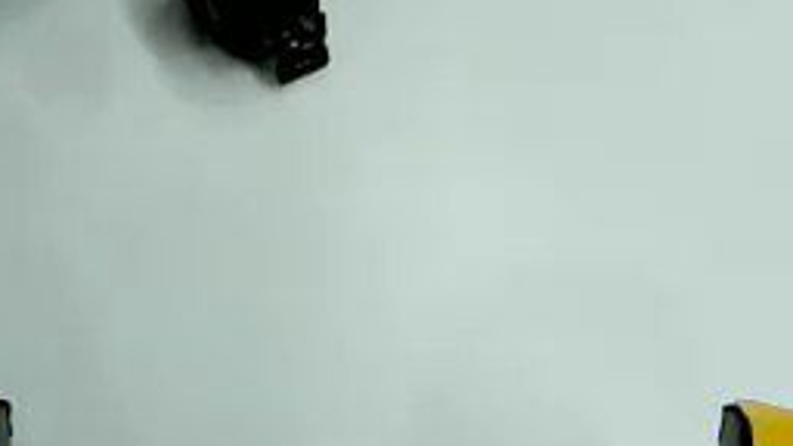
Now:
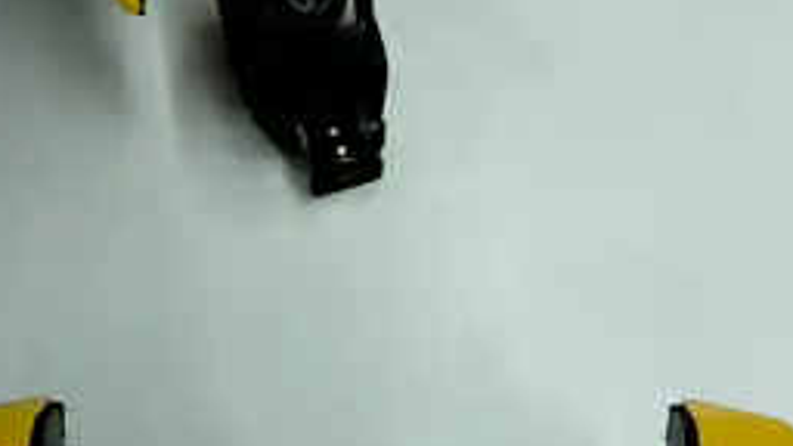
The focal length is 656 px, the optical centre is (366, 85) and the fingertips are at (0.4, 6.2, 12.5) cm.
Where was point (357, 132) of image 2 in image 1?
[304, 30]
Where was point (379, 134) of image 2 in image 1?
[321, 27]
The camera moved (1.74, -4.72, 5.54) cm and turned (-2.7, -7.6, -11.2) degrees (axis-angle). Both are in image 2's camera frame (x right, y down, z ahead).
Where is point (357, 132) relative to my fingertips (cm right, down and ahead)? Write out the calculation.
Same point in image 1: (304, 30)
Lens distortion: small
Corrected for the turn = (304, 30) rotated by (2.7, 7.6, 11.2) degrees = (405, -3)
Parallax in y = -3 - 132 = -135 px
Pixels from centre = -3 - 85 = -88 px
Depth = (focal length * move down - pixels from centre * move ahead) / parallax = (656 * (-4.72) - (-88) * 5.54) / (-135) = (-3096.32 - (-487.52)) / (-135) = -2608.8 / (-135) = 19.3 cm
Right of the camera = (x - centre x) * depth / focal length = (357 - 366) * 19.3 / 656 = -0.3 cm
Down from the camera = (y - centre y) * depth / focal length = (132 - 85) * 19.3 / 656 = 1.4 cm
Offset = (right, down, depth) - fingertips = (-0.3, 1.4, 19.3) - (0.4, 6.2, 12.5) = (-0.7, -4.8, 6.8) cm
Would the fingertips close on that exact spot? no
